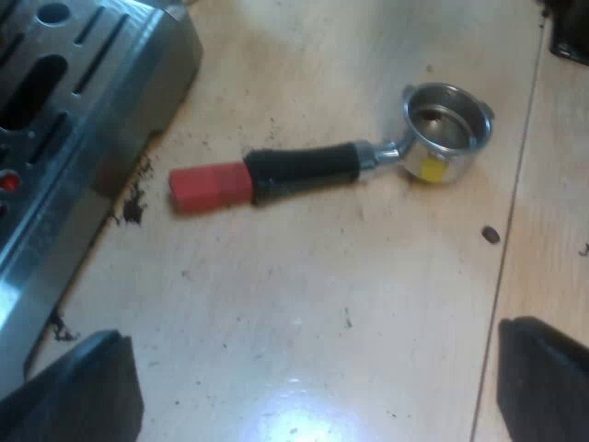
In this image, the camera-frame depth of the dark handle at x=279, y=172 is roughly 33.9 cm.
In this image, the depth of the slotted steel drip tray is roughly 31.8 cm.
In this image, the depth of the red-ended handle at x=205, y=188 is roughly 33.0 cm.
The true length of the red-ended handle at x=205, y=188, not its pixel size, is 4.7 cm.
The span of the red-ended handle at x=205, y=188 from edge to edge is 2.7 cm.
